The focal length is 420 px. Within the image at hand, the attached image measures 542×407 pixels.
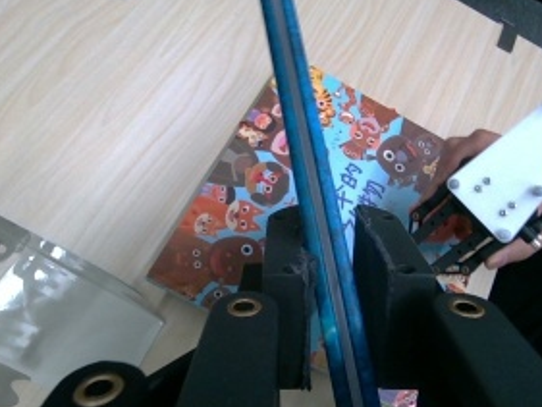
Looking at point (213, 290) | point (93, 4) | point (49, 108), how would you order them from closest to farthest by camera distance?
1. point (213, 290)
2. point (49, 108)
3. point (93, 4)

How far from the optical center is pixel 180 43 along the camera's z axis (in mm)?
469

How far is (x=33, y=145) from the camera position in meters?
0.403

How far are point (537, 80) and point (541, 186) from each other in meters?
0.369

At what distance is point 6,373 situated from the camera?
0.303 meters

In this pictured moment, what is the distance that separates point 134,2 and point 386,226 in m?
0.482

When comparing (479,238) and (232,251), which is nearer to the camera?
(479,238)

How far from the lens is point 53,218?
15.01 inches

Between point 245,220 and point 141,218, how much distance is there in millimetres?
100

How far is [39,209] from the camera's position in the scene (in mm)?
383

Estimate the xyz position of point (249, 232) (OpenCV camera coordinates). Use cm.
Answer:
(-1.8, 2.5, 36.3)

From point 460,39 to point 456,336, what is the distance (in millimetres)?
568

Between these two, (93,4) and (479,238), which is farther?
(93,4)

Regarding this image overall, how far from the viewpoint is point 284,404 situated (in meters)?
0.351

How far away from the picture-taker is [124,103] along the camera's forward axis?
43.3cm

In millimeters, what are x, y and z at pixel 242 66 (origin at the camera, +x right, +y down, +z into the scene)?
(-31, -152, 469)

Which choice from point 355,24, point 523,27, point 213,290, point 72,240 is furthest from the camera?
point 523,27

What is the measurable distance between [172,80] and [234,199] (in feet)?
0.545

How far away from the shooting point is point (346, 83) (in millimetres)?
482

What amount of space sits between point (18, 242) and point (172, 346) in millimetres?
151

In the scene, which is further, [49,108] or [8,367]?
[49,108]

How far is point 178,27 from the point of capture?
47.6 centimetres

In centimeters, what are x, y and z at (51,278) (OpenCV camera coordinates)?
(-18.5, 6.4, 36.1)
